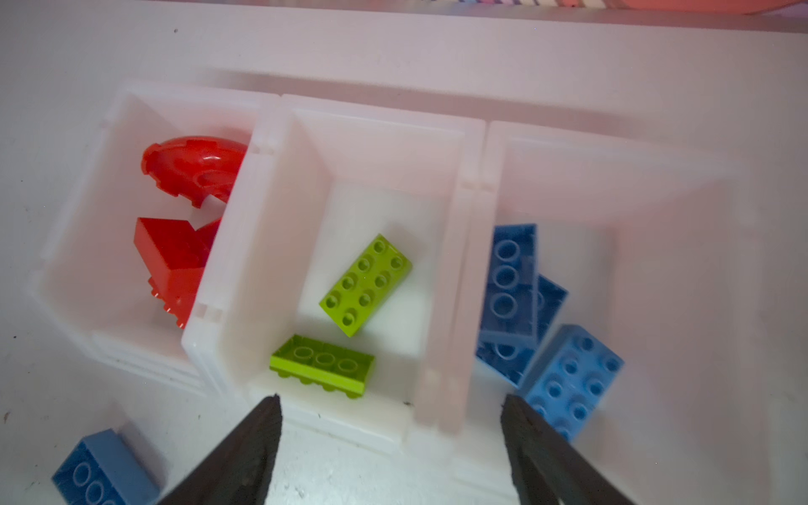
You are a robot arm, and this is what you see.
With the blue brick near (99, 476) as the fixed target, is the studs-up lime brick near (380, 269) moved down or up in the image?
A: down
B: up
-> A
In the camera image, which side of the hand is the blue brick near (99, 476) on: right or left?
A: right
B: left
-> B
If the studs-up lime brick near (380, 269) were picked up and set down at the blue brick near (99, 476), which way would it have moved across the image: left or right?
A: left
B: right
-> A
